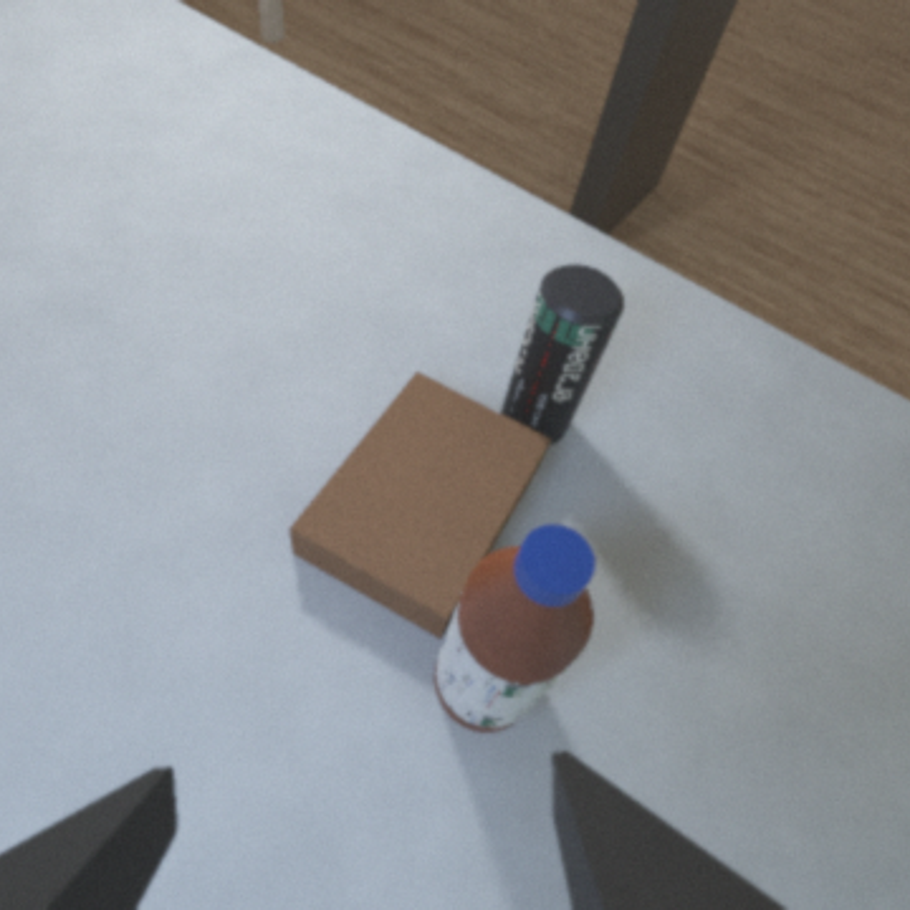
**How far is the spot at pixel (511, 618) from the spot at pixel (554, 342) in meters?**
0.19 meters

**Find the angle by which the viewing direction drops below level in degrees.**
55 deg

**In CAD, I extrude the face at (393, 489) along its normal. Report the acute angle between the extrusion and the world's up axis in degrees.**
0 deg

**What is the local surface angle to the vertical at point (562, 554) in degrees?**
90 deg

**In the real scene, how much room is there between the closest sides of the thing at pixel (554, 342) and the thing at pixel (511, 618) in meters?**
0.14 meters

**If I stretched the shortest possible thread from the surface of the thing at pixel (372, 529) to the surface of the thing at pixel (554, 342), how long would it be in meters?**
0.01 meters

